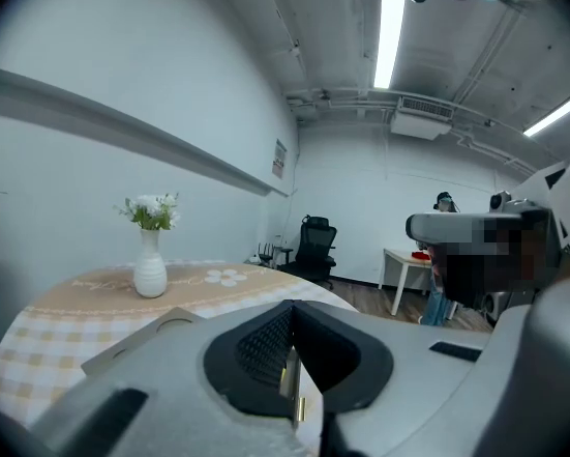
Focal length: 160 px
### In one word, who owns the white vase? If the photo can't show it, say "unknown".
Unknown

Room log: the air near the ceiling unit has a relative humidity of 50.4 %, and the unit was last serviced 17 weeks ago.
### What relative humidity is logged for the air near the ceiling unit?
50.4 %

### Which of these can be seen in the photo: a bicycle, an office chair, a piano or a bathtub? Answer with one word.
Chair

### Which one is closer to the lens, the vase at (x=148, y=266) or the surface at (x=398, y=100), in this image?
vase at (x=148, y=266)

### how far between the vase at (x=148, y=266) and the surface at (x=386, y=288)
Use meters. Round it. Number only.
3.1

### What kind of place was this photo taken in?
An indoor room with white walls

